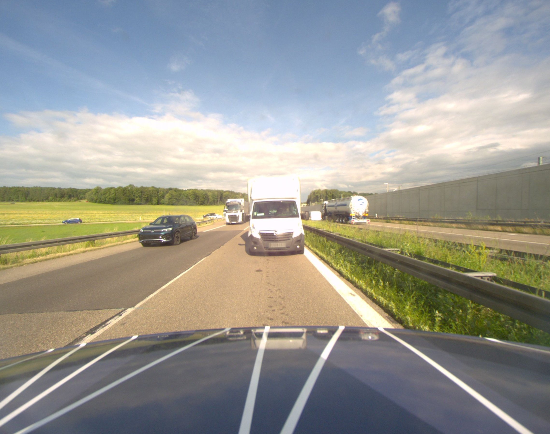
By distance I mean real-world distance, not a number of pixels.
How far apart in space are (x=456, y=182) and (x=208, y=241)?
109ft

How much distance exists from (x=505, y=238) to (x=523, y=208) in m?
12.9

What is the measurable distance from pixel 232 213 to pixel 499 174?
31676mm

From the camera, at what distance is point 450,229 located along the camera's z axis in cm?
2133

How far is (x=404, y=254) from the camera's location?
4.92 meters

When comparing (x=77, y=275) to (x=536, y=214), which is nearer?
(x=77, y=275)

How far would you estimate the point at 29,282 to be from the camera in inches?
228

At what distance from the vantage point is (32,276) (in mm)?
6412

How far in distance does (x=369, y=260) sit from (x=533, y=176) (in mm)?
28089

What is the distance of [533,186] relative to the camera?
21.6 meters

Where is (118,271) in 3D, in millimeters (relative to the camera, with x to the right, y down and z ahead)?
(-4948, 1707, 6798)

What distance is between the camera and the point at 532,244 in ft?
38.2

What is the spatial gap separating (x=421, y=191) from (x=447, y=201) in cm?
560

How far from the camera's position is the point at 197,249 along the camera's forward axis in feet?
34.3

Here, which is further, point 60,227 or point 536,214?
point 60,227

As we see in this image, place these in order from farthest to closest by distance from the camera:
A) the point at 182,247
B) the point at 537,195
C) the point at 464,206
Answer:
the point at 464,206 → the point at 537,195 → the point at 182,247

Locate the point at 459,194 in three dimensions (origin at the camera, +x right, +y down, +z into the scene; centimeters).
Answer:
(2415, -299, 2983)

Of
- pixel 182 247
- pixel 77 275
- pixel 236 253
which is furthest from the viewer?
pixel 182 247

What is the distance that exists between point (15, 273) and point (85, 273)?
2515 mm

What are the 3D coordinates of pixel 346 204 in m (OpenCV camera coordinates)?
(9.65, -1.71, 30.50)

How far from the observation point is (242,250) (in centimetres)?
987

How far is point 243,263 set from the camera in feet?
24.2
